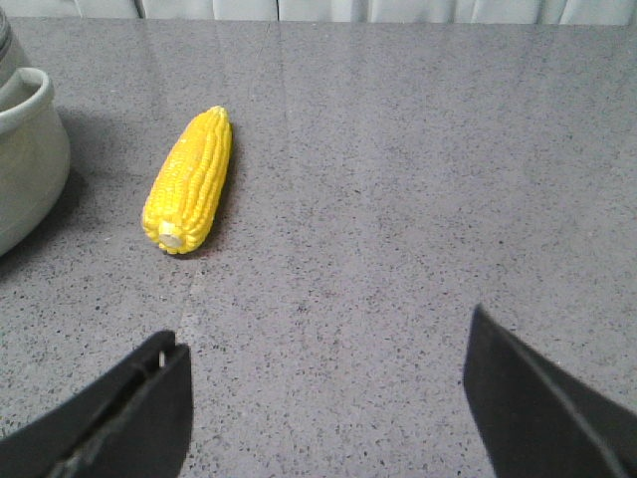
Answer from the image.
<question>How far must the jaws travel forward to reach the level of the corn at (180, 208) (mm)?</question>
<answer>Roughly 244 millimeters ahead of the tips.</answer>
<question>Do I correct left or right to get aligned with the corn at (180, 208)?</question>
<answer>left</answer>
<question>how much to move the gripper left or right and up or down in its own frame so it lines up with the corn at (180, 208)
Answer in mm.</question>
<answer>Shift 104 millimeters left and 43 millimeters down.</answer>
